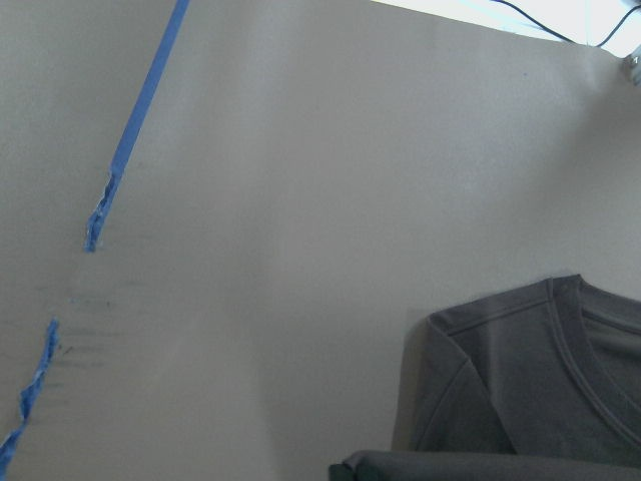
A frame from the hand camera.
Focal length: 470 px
What's the depth to the point at <517, 328>?
a. 0.456 m
b. 0.299 m
Answer:
b
How far is the point at <517, 328> located from the point at <337, 281>?
a. 0.034 m
b. 0.120 m
c. 0.063 m
d. 0.018 m
Answer:
b
Next, the distance between the point at <401, 58> and the point at <479, 186>.
a. 0.175 m
b. 0.122 m
Answer:
b
Okay, the point at <401, 58> versus the point at <53, 216>: which one's closer to the camera?
a. the point at <53, 216>
b. the point at <401, 58>
Answer:
a
Let me know the depth of the point at <337, 281>.
a. 0.849 m
b. 0.505 m
c. 0.300 m
d. 0.179 m
Answer:
c
Which is farther from the spot the photo was taken from, the point at <169, 438> or the point at <526, 130>?
a. the point at <169, 438>
b. the point at <526, 130>
Answer:
b
